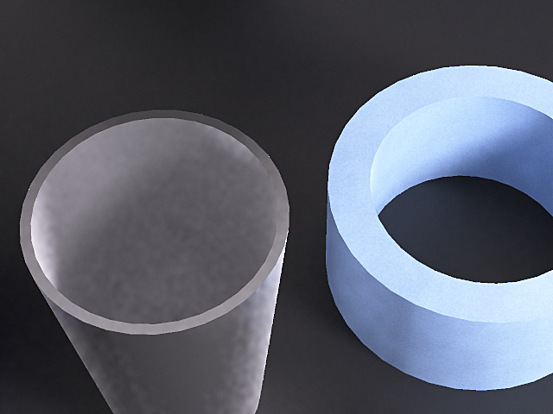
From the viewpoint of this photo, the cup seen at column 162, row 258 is 401 mm away.
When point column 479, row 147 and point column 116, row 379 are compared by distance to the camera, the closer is point column 116, row 379.
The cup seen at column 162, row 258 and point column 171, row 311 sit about 30 mm from each other.
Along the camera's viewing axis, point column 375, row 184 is 436 mm out.
